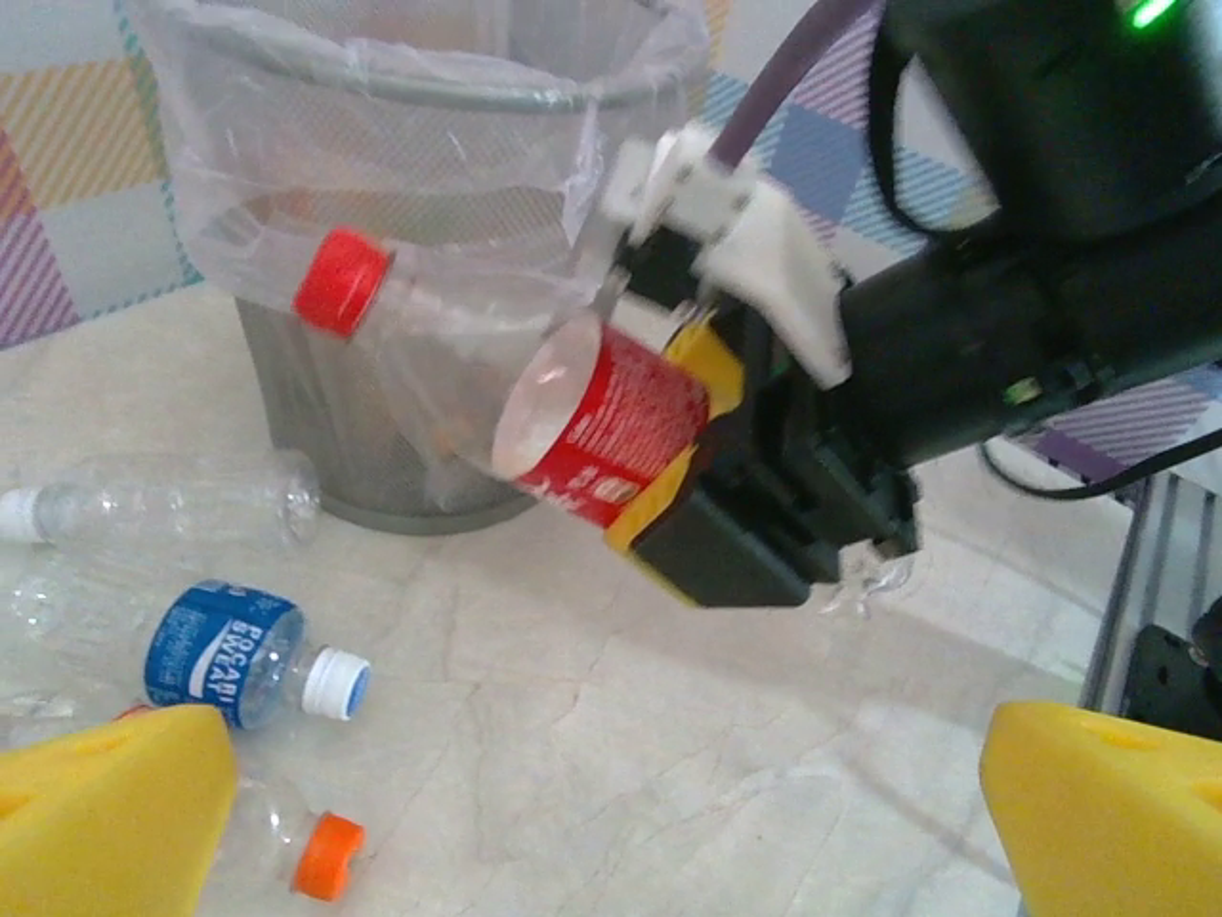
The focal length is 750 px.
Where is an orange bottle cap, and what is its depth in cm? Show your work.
Position in the image: (329, 854)
Edges: (305, 849), (349, 866)
Apparent size = sqrt((349 - 305)^2 + (866 - 849)^2) = 47 px
Actual size ≈ 1.9 cm
Distance from the camera = focal length * actual size / apparent size = 750 * 1.9 / 47 = 30.3 cm
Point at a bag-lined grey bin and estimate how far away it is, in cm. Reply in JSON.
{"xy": [421, 249], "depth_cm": 31.1}
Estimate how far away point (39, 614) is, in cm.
39.1
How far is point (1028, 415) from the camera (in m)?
0.193
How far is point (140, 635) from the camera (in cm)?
39.2
